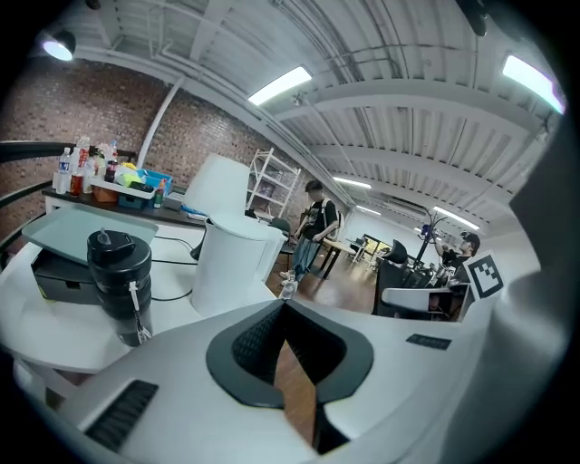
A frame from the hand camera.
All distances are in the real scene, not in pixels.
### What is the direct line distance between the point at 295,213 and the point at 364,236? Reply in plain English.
distance from the point at 295,213 to the point at 364,236 is roughly 268 cm

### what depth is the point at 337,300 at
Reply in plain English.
The point at 337,300 appears at a camera distance of 203 cm.

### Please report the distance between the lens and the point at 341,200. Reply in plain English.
The photo places the point at 341,200 at a depth of 501 cm.

